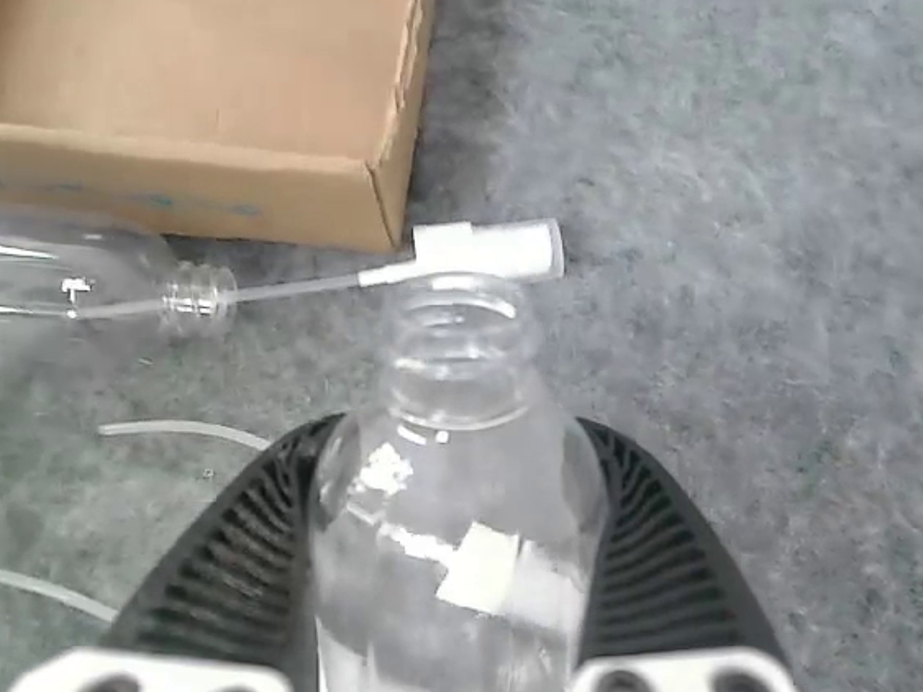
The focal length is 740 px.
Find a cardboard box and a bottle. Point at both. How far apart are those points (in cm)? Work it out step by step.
Cardboard box: at (177, 79), depth ≈ 24.7 cm
Bottle: at (458, 494), depth ≈ 10.9 cm
Difference in the image plane ≈ 14.6 cm
Depth difference = 24.7 - 10.9 = 13.8 cm
Total distance = √(difference in the image plane² + depth difference²) = √(14.6² + 13.8²) = 20.1 cm
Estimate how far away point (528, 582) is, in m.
0.105
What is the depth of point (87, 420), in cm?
21.6
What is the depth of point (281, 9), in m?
0.254
